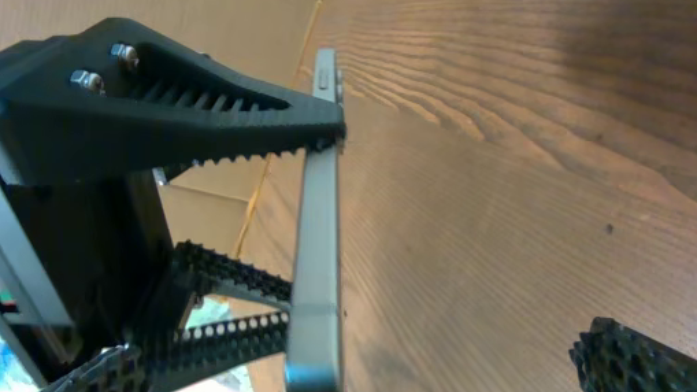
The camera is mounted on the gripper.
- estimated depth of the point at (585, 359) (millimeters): 86
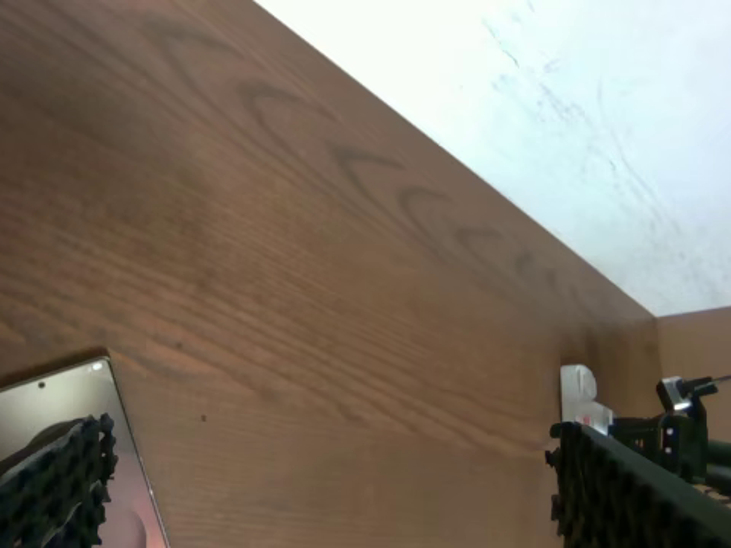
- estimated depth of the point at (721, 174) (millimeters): 634
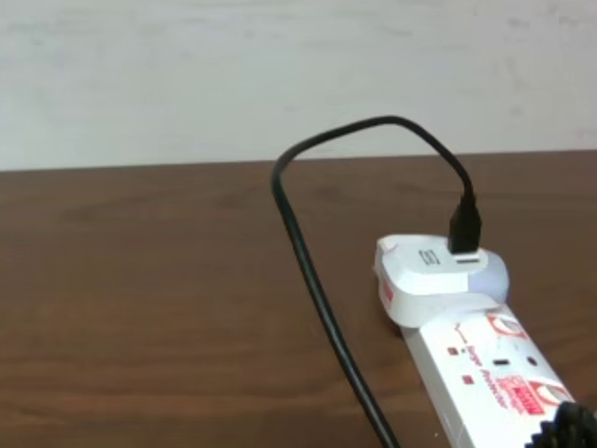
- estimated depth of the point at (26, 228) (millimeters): 489
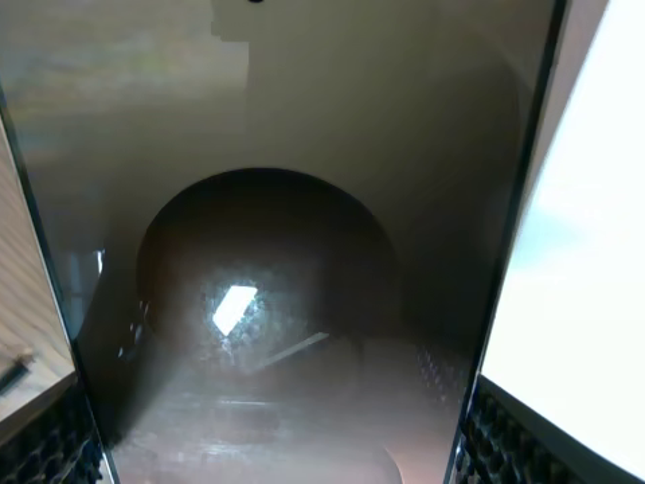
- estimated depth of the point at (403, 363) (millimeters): 85
